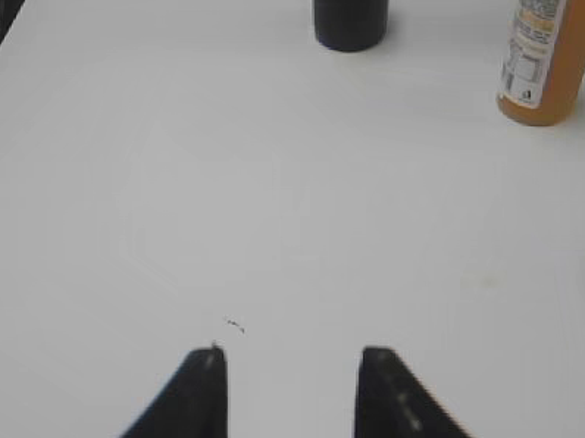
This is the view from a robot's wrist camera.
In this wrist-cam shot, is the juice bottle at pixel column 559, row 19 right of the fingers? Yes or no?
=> Yes.
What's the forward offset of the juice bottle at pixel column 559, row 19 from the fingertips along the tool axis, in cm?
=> 35.2
